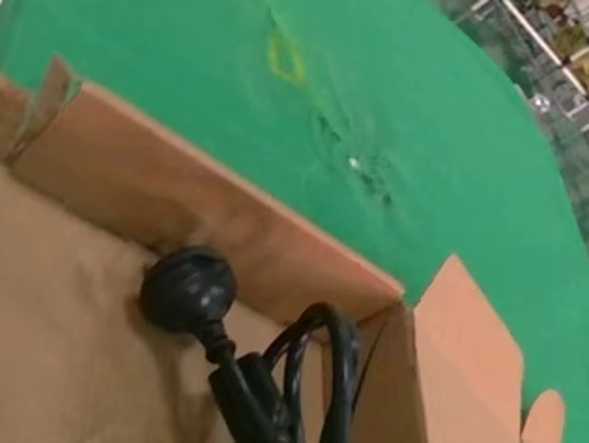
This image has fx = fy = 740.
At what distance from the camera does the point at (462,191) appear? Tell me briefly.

I'd estimate 59.1 cm.

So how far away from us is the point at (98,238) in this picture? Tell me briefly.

It's roughly 28.9 cm from the lens.

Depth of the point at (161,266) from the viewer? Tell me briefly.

The point at (161,266) sits about 28.0 cm away.

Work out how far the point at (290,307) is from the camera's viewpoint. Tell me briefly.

It's about 33.8 cm away.

